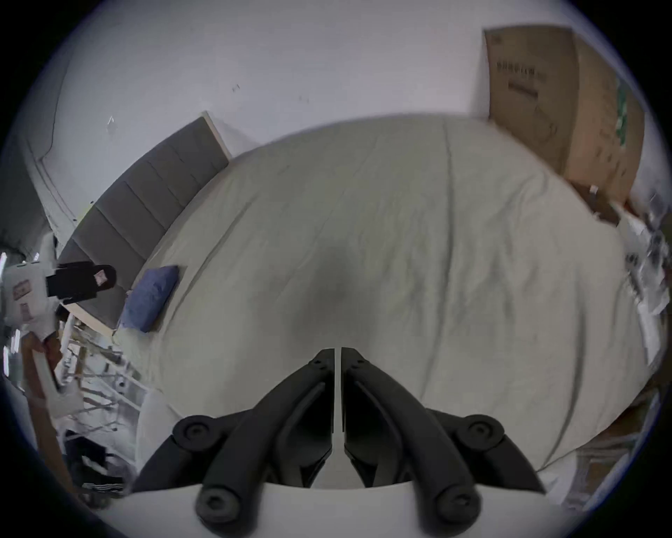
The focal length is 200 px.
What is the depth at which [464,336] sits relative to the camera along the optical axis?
18.8 cm

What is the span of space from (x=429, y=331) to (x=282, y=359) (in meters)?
0.182

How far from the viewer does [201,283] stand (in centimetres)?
35.8

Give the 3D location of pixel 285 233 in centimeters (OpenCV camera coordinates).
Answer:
(-9.7, -6.9, 37.0)

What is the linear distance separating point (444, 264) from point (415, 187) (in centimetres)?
19.4

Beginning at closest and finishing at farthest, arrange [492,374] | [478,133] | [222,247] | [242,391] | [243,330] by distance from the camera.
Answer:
[492,374]
[242,391]
[243,330]
[222,247]
[478,133]

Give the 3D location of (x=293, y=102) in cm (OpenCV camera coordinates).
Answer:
(-21.4, -84.1, 75.9)

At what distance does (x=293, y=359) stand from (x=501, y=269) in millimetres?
305

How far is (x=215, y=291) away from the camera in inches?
13.04

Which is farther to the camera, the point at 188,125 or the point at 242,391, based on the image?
the point at 188,125

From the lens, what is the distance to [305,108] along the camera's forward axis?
785 mm

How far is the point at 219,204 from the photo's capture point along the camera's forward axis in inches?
22.82

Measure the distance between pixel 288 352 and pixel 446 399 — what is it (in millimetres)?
192

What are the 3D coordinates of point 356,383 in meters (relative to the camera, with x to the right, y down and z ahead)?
(0.008, 0.046, 0.071)

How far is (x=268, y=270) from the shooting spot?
32.4 centimetres

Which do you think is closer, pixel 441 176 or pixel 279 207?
pixel 441 176

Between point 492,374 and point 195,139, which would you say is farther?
point 195,139

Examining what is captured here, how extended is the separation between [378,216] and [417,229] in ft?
0.240

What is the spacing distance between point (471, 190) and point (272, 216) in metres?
0.428

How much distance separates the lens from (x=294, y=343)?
238 mm

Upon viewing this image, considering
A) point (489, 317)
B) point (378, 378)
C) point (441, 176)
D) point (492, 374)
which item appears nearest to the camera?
point (378, 378)

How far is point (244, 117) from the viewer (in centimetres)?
83.0

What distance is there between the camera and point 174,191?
69.3 cm
